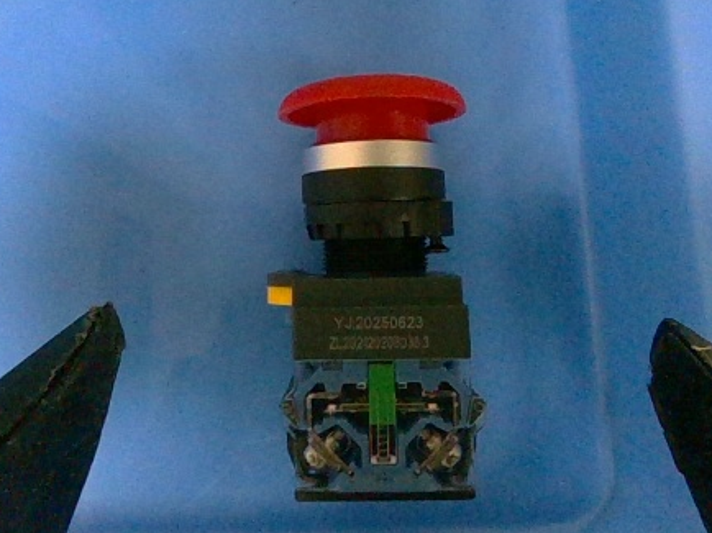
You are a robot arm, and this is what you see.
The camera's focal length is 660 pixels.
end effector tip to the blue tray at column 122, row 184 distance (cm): 8.0
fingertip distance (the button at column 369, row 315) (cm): 1.6
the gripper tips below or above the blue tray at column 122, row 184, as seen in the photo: below
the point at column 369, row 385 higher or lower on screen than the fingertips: lower
